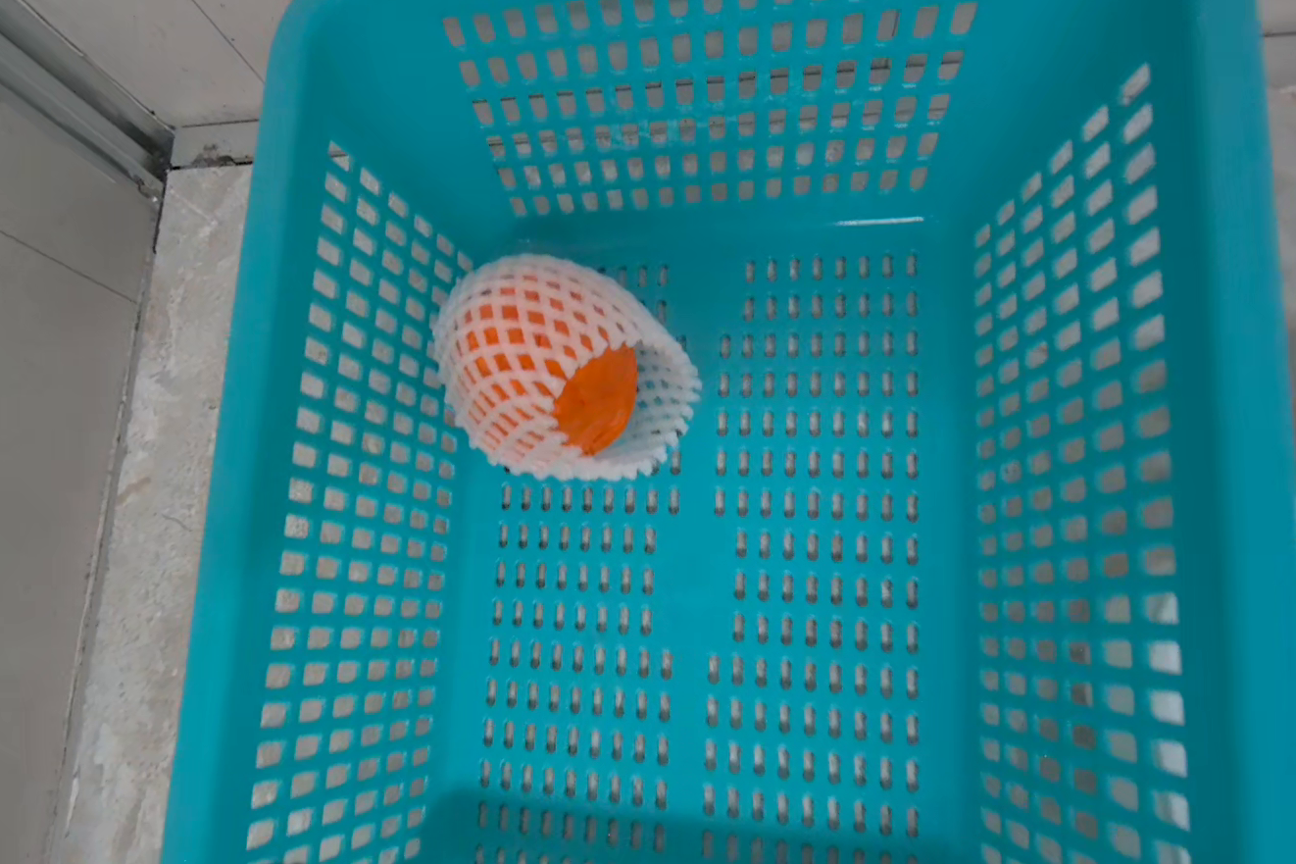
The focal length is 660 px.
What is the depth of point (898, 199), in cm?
25.1
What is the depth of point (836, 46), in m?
0.207
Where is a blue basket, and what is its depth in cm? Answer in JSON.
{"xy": [618, 738], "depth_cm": 25.5}
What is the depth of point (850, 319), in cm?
25.6
